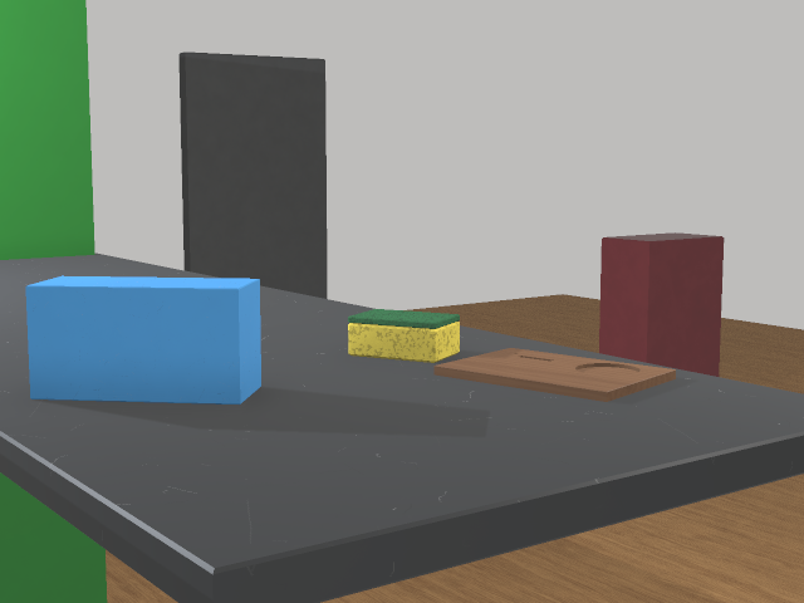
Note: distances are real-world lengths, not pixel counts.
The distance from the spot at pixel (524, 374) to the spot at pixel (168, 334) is 11.2 inches.
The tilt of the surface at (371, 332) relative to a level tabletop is 87 deg.
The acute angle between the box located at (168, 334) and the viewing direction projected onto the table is 83 deg.
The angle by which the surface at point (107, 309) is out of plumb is 0 deg.
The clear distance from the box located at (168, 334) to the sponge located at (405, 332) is 6.0 inches.
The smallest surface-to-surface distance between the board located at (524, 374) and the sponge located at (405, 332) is 1.2 inches.
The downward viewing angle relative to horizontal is 8 deg.
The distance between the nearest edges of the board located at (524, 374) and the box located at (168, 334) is 5.8 inches.
